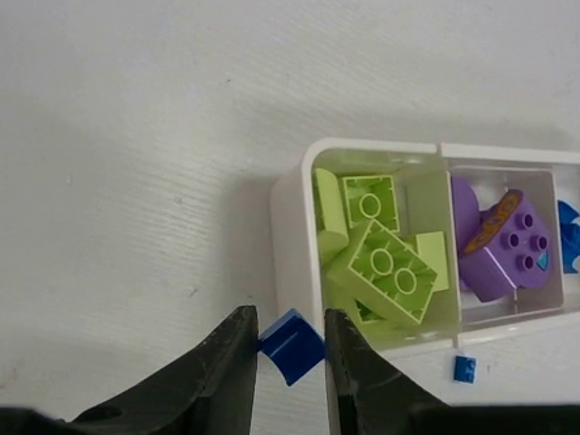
The camera is separated from the table near x=94, y=139 by 241 millimeters.
The camera depth at the point at x=465, y=136 is 338 millimeters.
In this image, the depth of the point at x=416, y=167 is roughly 270 millimeters.
The point at x=237, y=289 is at a depth of 259 millimeters.
From the lens, the point at x=153, y=64 is about 257 millimeters away.
The distance from the camera to the point at x=136, y=93 is 251 millimeters.
In this image, the depth of the point at x=52, y=5 is roughly 241 millimeters.
